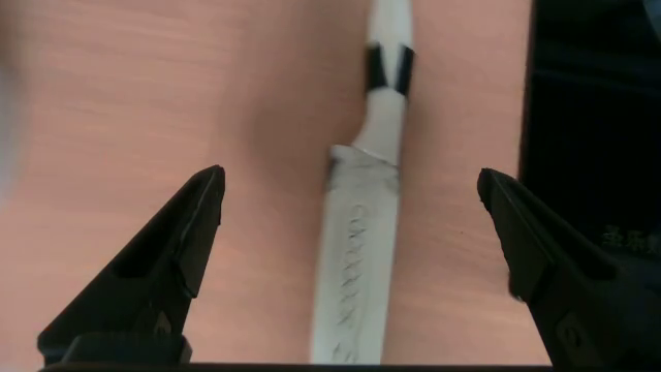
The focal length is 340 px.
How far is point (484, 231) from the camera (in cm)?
20.7
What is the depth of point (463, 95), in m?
0.226
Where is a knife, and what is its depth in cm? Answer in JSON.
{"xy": [354, 267], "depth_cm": 19.9}
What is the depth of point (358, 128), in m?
0.221
